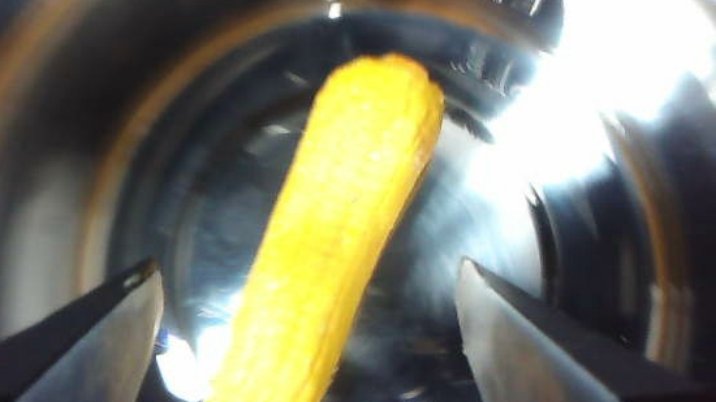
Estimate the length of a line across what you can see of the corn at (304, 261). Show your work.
Physical size ≈ 3.3 cm
Edge pixels: (261, 245), (364, 284)
Size in pixels = √((364 − 261)² + (284 − 245)²) = 110 px
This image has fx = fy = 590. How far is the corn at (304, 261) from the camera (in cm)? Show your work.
Depth = focal length × physical size / size in pixels = 590 × 3.3 / 110 = 17.7 cm
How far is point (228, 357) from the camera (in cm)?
17.0
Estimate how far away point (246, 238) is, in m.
0.201
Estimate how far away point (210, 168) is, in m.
0.216
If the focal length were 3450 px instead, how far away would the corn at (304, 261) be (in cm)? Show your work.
Depth = focal length × physical size / size in pixels = 3450 × 3.3 / 110 = 103.5 cm
